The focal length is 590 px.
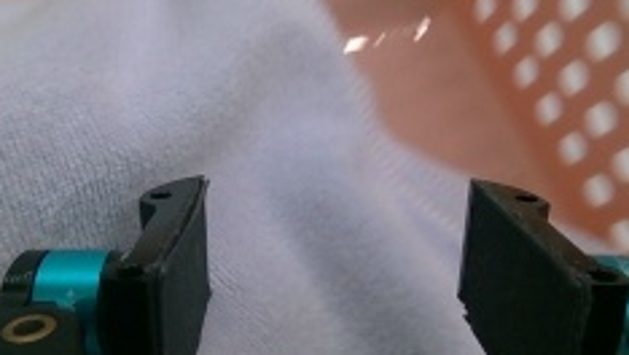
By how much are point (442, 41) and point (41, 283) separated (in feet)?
0.603

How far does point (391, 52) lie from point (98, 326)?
17.2 centimetres

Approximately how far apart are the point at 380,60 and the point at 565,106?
69 millimetres

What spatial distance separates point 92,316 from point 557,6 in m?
0.156

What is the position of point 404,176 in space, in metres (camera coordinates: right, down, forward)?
(0.028, 0.000, 0.186)

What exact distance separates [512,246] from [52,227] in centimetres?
7.3

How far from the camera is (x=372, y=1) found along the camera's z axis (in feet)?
0.766

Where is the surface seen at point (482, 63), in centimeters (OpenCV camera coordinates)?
(6.0, -4.1, 21.4)

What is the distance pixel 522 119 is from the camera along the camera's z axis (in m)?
0.200

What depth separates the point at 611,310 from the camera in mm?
71

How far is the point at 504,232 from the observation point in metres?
0.092

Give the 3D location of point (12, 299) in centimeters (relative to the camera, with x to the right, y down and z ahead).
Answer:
(-4.0, 1.6, 7.5)

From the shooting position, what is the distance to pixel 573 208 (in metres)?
0.185

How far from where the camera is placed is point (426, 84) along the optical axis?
217mm

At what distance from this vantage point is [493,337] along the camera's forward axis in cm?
9.2

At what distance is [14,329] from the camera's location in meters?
0.065

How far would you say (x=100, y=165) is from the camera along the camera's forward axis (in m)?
0.097
